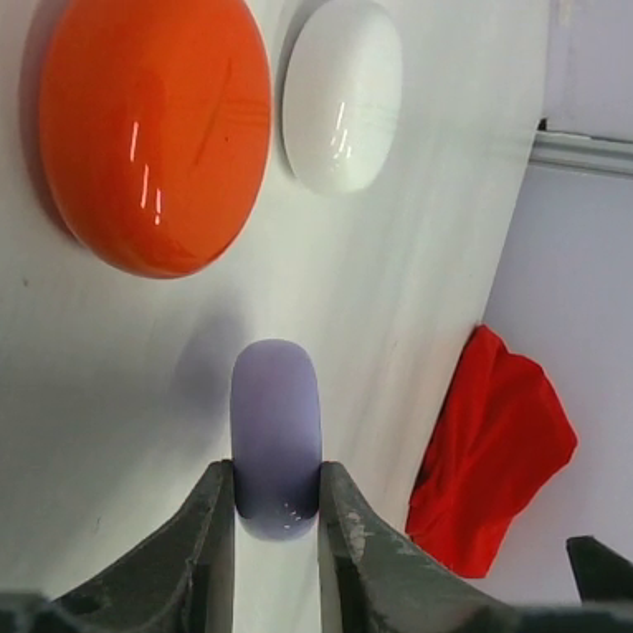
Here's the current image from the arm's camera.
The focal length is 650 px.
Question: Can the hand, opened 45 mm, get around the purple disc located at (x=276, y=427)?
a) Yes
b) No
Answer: a)

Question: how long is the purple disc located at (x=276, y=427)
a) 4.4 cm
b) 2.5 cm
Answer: a)

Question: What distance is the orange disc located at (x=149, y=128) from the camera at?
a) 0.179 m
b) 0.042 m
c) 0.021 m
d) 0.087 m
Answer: d)

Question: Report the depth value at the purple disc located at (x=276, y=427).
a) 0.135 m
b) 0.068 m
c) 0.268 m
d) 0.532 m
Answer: a)

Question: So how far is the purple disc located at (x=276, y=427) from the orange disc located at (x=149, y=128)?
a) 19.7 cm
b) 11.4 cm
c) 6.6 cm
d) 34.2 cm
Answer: c)

